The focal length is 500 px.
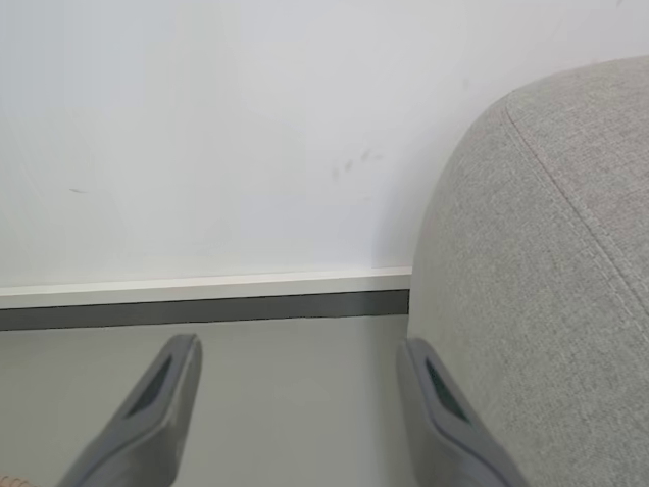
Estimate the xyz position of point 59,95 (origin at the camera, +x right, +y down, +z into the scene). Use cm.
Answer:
(-24.1, -13.4, 46.0)

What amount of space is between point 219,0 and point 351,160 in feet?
0.588

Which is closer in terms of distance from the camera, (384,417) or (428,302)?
(428,302)

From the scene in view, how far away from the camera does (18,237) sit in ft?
1.792

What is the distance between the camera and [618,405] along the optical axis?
6.22 inches

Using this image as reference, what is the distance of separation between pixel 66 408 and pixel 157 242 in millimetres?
209

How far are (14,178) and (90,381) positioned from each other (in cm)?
23.1

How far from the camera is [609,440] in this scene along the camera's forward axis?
155 millimetres

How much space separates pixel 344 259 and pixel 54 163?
31.9 cm

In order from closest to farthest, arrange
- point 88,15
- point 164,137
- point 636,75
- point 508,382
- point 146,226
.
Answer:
point 508,382 < point 636,75 < point 88,15 < point 164,137 < point 146,226

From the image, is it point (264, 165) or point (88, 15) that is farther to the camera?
point (264, 165)

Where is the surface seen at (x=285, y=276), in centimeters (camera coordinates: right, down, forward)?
(-4.7, 3.8, 58.6)

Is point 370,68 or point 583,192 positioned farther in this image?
point 370,68

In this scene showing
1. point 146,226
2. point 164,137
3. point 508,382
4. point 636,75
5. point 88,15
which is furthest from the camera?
point 146,226

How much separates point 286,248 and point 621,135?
1.247 feet

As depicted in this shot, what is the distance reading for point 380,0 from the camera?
429 millimetres

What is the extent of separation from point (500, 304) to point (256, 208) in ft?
1.141

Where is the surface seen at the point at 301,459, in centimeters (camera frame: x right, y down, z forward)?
(-2.3, 21.1, 46.3)

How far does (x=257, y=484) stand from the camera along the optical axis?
442 mm

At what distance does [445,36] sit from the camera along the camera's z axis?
44.5cm

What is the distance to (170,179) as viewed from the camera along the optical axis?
20.22 inches

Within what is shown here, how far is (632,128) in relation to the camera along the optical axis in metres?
0.242

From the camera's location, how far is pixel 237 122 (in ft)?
1.582
